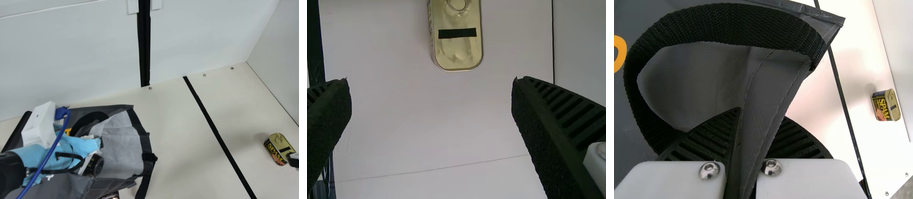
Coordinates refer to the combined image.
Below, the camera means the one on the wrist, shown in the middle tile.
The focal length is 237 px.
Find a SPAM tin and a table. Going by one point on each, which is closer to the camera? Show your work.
SPAM tin: at (457, 54), depth ~ 25.7 cm
Table: at (388, 105), depth ~ 29.2 cm
Comparison: 25.7 < 29.2
Closer to the camera: SPAM tin
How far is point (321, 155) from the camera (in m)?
0.086
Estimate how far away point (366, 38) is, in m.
0.283
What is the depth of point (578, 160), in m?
0.064
